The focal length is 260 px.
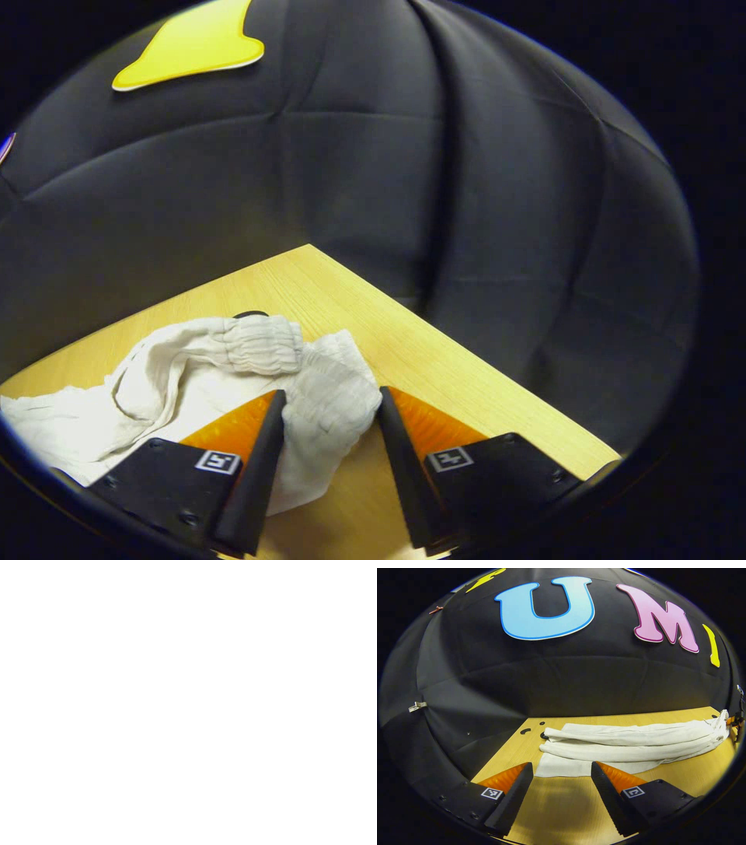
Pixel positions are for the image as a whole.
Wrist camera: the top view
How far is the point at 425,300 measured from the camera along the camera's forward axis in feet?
1.537

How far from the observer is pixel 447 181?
1.209ft

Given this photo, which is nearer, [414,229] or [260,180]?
[260,180]

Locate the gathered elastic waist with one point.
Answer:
[328,389]

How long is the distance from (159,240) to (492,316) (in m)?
0.544

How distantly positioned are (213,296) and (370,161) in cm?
28.6

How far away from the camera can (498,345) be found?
0.474 metres

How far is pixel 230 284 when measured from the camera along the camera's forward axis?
0.889 ft

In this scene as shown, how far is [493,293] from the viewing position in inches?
16.56

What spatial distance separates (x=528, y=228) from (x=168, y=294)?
0.562 meters

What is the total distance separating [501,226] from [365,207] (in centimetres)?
22.6

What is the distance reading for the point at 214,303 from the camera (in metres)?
0.238

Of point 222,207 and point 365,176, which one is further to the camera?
point 365,176

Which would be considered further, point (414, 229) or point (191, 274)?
point (414, 229)

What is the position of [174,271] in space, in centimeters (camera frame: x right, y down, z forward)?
(-23.6, -1.3, 22.9)

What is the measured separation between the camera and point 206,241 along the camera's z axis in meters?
0.240

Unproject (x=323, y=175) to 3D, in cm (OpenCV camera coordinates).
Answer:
(-5.7, -15.2, 28.5)

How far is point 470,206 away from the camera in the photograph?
1.201 ft
